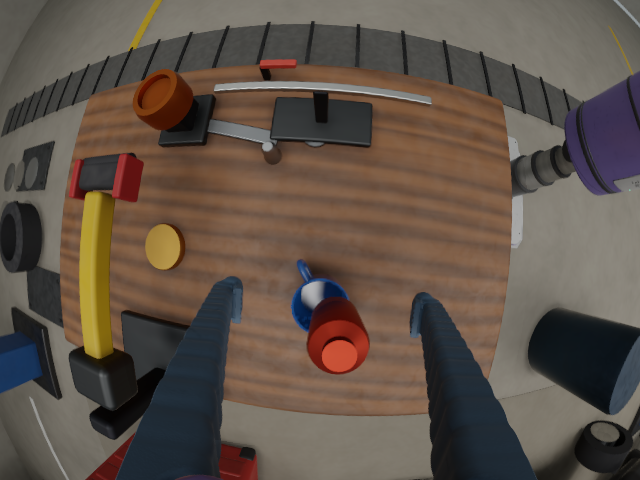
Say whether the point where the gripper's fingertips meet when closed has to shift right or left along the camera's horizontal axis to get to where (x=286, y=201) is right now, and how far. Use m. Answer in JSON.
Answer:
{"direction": "left", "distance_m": 0.072}

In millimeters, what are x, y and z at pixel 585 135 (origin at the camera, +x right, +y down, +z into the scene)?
(715, -281, 419)

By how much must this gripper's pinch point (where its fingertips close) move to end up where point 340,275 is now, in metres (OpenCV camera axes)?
(0.030, -0.008, 0.202)

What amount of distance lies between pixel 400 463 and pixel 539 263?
158.8 cm

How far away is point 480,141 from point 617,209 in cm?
238.6

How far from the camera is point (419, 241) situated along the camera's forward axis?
1.619 feet

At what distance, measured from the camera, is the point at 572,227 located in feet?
4.20

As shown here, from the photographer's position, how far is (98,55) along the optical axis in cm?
139.5

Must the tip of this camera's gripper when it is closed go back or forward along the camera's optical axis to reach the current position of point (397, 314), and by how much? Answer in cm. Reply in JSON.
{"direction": "forward", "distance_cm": 19.8}

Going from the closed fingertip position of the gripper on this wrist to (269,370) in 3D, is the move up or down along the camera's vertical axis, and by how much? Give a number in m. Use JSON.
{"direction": "down", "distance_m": 0.193}

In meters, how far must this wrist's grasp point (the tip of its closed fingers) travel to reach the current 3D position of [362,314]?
0.22

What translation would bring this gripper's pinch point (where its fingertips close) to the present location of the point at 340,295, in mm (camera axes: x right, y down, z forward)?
(30, 29, 196)

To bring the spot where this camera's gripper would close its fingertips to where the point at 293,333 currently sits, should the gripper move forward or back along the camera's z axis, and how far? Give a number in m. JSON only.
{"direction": "forward", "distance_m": 0.202}

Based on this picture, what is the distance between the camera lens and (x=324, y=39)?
1.33m

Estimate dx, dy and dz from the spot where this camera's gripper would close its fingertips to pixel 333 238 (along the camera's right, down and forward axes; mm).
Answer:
(17, -78, 204)

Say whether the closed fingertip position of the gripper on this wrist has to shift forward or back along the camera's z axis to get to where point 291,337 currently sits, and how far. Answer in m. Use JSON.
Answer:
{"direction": "forward", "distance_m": 0.202}

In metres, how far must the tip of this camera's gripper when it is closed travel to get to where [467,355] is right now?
0.19

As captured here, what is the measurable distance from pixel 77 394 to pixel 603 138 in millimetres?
3399

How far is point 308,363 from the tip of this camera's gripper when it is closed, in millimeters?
266

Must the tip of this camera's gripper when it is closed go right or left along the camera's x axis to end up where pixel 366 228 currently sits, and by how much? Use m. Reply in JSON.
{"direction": "right", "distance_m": 0.079}
